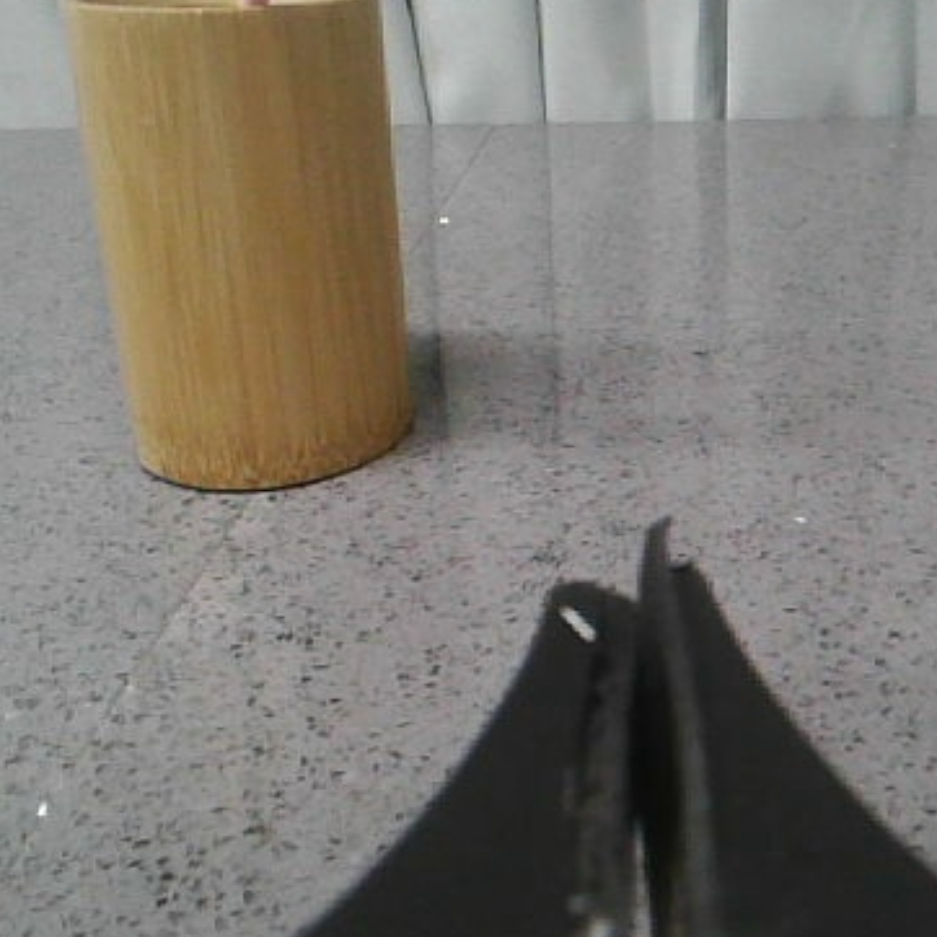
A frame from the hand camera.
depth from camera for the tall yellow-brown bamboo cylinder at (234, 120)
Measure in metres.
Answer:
0.314 metres
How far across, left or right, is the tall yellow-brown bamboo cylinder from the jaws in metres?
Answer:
left 0.097 metres
